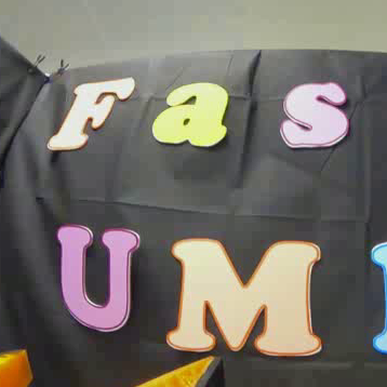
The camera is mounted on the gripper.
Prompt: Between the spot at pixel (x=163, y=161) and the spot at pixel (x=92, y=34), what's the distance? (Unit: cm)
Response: It comes to 252 centimeters.

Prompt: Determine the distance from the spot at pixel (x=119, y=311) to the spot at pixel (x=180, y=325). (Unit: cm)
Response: About 17 centimeters apart.

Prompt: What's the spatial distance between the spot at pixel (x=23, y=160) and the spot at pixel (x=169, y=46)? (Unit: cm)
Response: roughly 216 centimeters

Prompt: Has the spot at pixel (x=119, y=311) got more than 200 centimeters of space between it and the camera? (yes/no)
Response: no

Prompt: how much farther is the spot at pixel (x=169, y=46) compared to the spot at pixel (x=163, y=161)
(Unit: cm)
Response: 182 centimeters farther.

